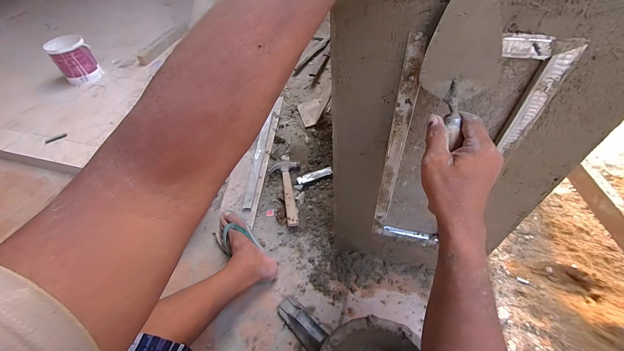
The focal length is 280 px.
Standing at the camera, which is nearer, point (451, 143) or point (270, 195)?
point (451, 143)

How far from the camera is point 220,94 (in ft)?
0.62

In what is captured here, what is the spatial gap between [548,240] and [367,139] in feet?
2.71

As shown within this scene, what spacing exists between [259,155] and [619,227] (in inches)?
41.59

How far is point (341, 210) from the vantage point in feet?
2.35

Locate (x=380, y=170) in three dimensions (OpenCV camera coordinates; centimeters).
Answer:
(14.2, -1.1, 57.2)

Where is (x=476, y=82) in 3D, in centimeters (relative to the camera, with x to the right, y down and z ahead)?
(21.0, -11.8, 35.4)

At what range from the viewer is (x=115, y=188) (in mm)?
180

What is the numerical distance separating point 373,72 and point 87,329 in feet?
1.39

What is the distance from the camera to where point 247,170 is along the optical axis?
103.8cm

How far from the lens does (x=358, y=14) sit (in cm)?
36.7

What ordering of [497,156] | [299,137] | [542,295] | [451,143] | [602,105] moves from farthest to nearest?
1. [299,137]
2. [542,295]
3. [602,105]
4. [451,143]
5. [497,156]

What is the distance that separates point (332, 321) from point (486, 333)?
1.742ft

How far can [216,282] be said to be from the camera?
70.2 cm

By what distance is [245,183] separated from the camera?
1.01 metres

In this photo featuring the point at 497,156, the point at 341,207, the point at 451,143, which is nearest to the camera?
the point at 497,156

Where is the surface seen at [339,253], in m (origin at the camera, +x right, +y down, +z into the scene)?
(0.087, 0.245, 0.872)

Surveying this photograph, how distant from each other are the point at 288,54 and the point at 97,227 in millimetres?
172

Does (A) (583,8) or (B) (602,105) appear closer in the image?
(A) (583,8)

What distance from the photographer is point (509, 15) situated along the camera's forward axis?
325mm

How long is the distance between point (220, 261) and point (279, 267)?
0.20 m

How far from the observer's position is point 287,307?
0.77 metres

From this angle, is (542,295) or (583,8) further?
(542,295)
